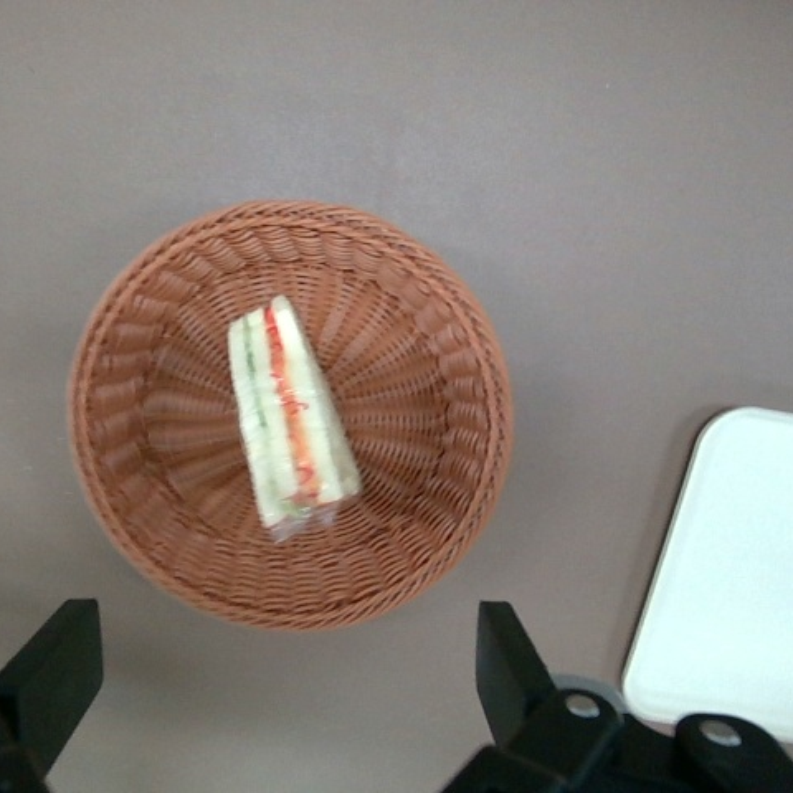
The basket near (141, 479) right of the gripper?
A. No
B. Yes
A. No
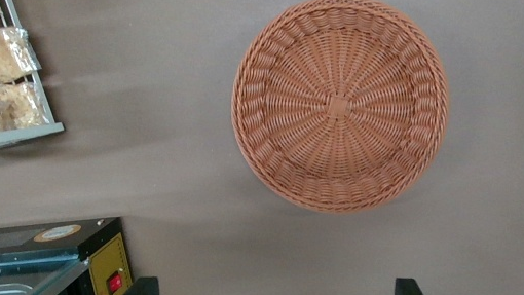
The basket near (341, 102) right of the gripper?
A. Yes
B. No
A. Yes
